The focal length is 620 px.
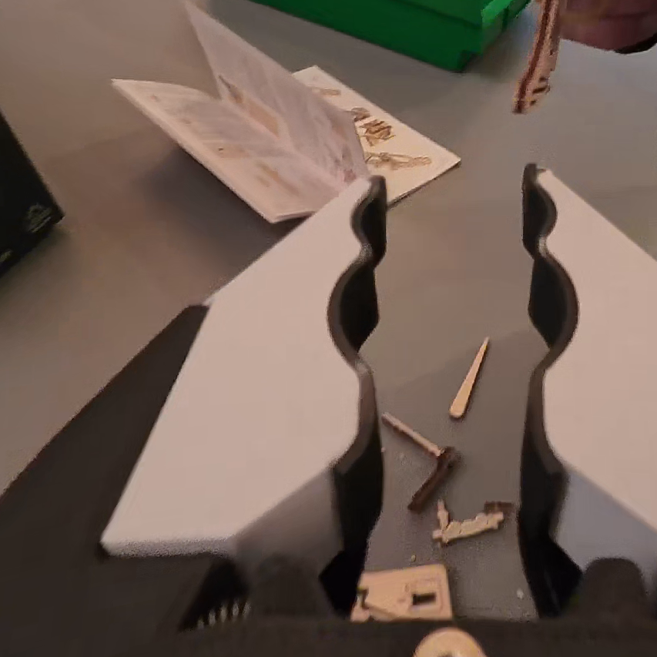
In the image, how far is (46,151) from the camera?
0.431 m

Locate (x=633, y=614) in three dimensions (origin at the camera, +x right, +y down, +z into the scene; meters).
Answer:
(0.028, 0.025, 0.056)

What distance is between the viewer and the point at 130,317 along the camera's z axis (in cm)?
35.0

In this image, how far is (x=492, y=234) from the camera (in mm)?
388

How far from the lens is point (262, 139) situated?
1.373 feet

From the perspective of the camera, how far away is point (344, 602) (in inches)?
10.22

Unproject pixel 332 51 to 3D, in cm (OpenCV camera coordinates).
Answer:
(0.7, -24.5, 52.3)

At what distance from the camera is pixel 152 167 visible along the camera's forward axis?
423 millimetres

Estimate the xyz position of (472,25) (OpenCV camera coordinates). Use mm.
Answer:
(118, -248, 463)

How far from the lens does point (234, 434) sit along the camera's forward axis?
0.079 m

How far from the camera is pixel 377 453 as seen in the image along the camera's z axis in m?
0.081

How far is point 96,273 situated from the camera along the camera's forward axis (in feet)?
1.210
